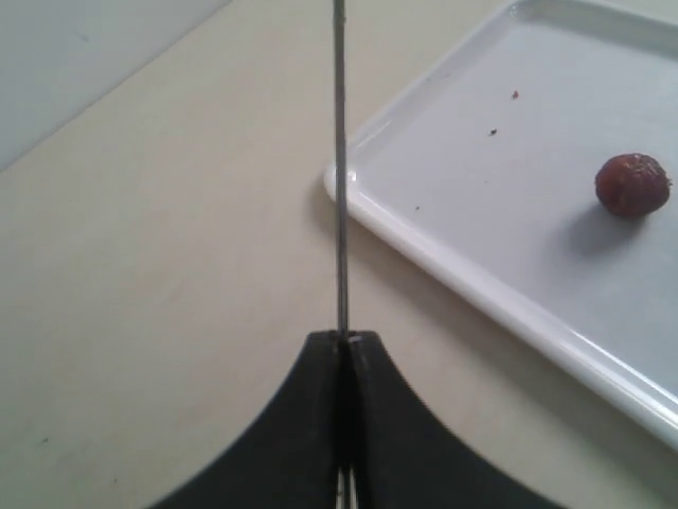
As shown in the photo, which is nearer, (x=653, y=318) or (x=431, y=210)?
(x=653, y=318)

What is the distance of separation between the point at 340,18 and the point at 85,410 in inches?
12.03

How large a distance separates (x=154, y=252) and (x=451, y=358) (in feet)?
0.585

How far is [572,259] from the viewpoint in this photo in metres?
0.226

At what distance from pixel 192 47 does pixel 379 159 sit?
0.726 feet

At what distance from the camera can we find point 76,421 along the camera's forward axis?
0.817 ft

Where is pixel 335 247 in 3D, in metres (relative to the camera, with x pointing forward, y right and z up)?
(0.266, -0.001, -0.009)

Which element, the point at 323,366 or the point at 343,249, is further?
the point at 343,249

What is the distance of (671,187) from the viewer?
9.18 inches

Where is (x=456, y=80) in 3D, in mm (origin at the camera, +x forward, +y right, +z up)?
(311, 71, 90)

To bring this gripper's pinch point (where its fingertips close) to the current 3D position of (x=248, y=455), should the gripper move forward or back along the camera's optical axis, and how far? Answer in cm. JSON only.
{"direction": "back", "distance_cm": 5.0}

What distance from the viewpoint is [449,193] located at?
26.5cm

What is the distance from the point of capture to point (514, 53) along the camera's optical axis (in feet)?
1.022

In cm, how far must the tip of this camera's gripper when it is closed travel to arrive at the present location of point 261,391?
12.3

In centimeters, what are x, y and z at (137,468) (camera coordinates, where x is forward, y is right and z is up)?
(22.7, -8.6, -10.2)

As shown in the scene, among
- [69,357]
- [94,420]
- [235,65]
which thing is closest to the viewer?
[94,420]

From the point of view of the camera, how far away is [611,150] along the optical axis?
9.97 inches

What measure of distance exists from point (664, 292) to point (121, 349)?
24.8 cm

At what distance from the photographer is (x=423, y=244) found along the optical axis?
0.246 meters

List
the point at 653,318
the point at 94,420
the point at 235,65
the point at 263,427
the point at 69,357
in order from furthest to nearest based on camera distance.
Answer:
the point at 235,65 > the point at 69,357 > the point at 94,420 > the point at 653,318 > the point at 263,427

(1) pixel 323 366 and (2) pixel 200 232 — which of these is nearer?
(1) pixel 323 366

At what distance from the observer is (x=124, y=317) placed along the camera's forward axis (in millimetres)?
278

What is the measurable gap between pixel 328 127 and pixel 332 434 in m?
0.259

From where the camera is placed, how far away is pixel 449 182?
0.268 meters

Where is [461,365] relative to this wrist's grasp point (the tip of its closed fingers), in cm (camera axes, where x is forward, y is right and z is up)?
(9.4, 4.9, -2.3)

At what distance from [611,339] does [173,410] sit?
18.8cm

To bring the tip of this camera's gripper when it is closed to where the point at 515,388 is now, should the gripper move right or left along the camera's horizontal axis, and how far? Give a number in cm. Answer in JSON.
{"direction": "right", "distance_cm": 6.7}
